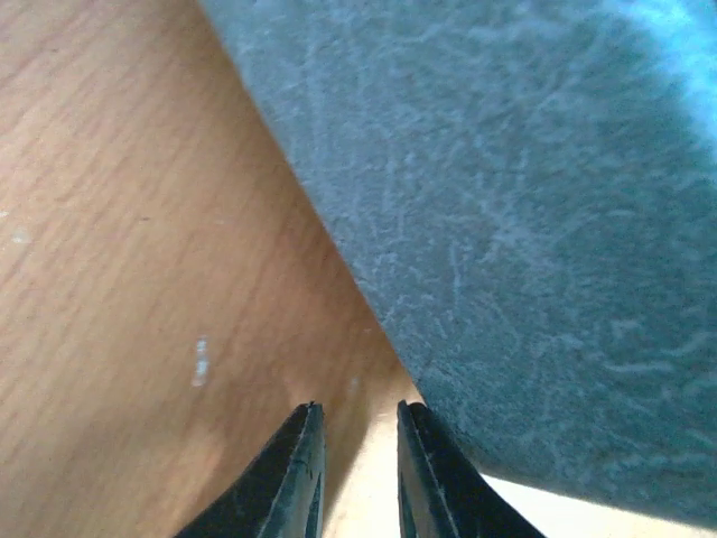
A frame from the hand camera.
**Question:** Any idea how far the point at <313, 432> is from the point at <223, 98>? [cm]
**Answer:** My estimate is 8.3 centimeters.

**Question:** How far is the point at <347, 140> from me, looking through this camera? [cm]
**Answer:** I'd say 7.5 centimeters.

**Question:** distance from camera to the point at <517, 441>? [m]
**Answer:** I'd say 0.073 meters.

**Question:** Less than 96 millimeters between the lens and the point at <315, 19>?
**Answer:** yes

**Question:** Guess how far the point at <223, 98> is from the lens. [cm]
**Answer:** Estimated at 11.1 centimeters.

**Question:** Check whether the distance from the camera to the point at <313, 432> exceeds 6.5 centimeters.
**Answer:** yes

